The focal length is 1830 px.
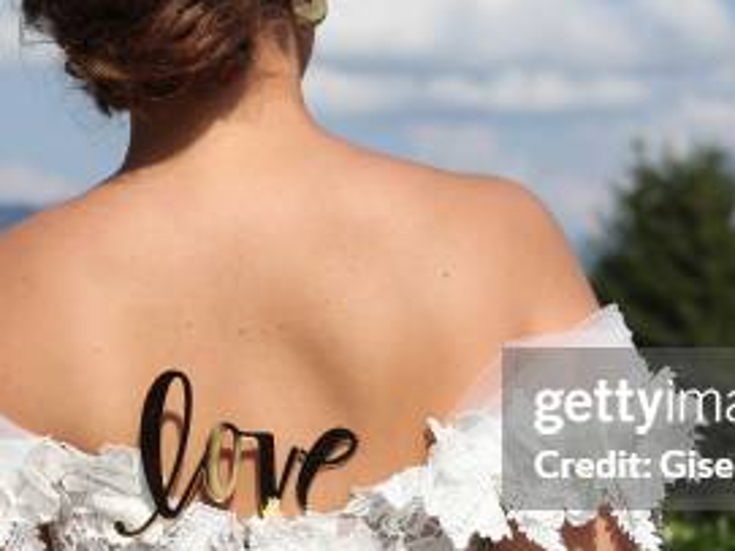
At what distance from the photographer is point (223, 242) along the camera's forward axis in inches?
79.6

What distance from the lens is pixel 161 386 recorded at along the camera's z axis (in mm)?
2024

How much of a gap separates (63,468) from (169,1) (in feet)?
1.79

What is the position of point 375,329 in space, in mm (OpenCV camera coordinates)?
(9, 59, 2005)

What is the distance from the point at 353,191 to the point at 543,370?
0.30 m

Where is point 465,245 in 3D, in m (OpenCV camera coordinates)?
(0.11, -0.03, 2.04)

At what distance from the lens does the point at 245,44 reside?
6.79ft

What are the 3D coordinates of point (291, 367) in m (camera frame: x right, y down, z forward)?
(-0.08, 0.10, 2.02)

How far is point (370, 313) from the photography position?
2001 millimetres

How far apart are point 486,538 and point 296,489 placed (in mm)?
298

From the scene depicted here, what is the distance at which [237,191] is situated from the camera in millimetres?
2044

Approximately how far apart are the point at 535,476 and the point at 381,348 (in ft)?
0.81

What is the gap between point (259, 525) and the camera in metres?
2.10

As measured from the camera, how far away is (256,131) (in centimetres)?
208

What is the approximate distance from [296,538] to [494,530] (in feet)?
0.75

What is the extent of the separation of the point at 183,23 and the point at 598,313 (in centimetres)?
58

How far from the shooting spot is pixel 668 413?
2153mm

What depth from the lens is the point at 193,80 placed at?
2.06m
